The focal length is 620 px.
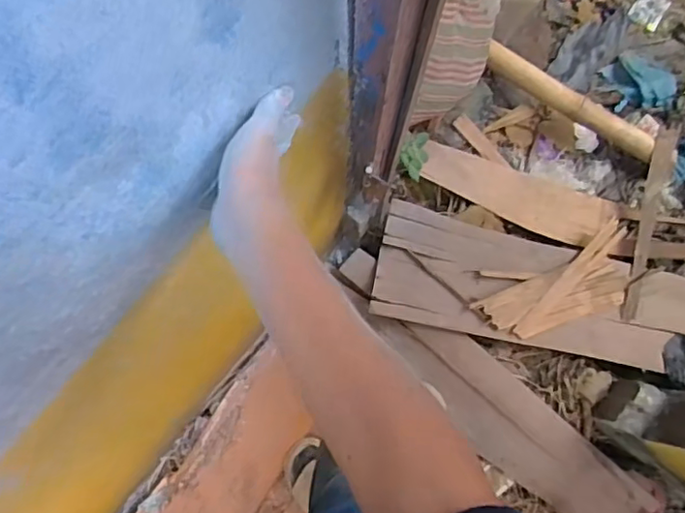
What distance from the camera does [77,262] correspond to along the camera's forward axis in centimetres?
41.5

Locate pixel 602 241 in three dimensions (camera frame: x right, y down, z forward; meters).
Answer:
(0.587, -0.034, 1.370)

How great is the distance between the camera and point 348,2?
49.9cm

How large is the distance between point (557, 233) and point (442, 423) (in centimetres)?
117.5

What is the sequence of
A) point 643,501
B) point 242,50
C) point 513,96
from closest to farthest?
point 242,50 → point 643,501 → point 513,96

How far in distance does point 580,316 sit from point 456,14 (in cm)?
68.8

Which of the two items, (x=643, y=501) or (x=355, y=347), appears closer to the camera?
(x=355, y=347)

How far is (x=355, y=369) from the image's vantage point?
382mm

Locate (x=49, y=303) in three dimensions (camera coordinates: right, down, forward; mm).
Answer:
(-194, 31, 420)

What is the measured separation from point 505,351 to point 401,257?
0.30 m

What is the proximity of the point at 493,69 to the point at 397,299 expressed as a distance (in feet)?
2.17

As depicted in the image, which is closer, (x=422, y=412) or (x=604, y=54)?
(x=422, y=412)

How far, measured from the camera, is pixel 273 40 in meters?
0.44

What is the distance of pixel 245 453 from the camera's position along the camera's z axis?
4.277 feet

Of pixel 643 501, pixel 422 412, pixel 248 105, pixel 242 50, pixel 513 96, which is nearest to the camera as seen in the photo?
pixel 422 412

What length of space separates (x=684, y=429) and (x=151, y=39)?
1.01 meters

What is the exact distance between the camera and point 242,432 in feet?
4.29

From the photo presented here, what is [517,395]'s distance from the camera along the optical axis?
4.063ft

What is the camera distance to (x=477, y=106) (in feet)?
4.83

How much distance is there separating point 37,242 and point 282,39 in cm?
22.1

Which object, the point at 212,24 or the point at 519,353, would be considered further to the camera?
the point at 519,353

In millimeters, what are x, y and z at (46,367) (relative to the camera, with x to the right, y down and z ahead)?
(-227, 85, 486)

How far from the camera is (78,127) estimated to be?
1.051 feet
